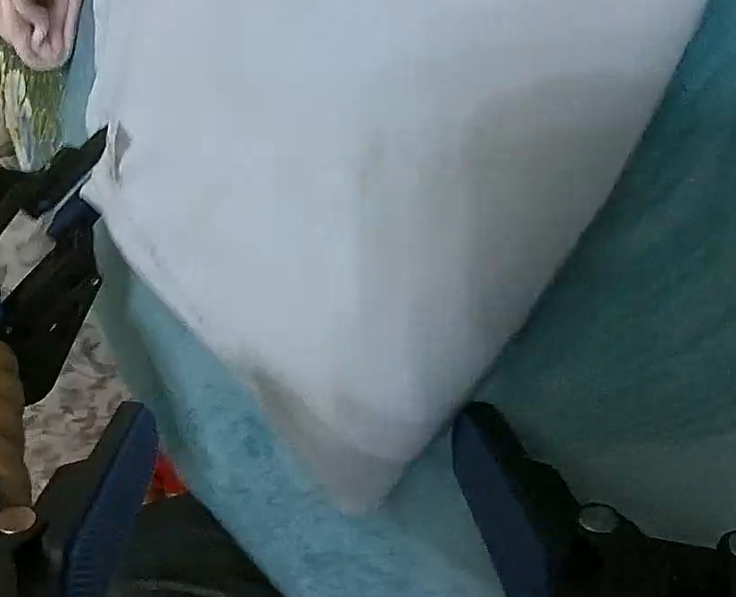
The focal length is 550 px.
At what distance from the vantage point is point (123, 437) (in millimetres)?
99

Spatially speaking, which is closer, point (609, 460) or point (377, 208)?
point (609, 460)

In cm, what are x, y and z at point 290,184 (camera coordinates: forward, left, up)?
(14.9, 2.1, 3.2)

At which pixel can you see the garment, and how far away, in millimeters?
(392, 12), 111 millimeters

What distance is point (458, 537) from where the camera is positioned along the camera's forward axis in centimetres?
13.3

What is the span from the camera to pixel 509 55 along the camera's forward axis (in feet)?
0.312

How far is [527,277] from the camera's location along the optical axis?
10.3 cm

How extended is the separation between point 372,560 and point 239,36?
17.0cm

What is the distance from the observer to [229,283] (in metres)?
0.179

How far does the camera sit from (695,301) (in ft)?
0.260

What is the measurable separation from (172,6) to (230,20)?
0.134ft

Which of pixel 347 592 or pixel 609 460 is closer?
pixel 609 460

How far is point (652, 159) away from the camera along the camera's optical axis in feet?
0.268

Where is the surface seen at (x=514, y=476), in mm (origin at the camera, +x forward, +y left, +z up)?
(92, -27, -32)

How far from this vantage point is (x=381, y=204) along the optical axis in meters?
0.126

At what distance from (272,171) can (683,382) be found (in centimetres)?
11.9

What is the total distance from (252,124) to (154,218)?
2.96 inches

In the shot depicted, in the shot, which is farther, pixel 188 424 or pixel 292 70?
pixel 188 424
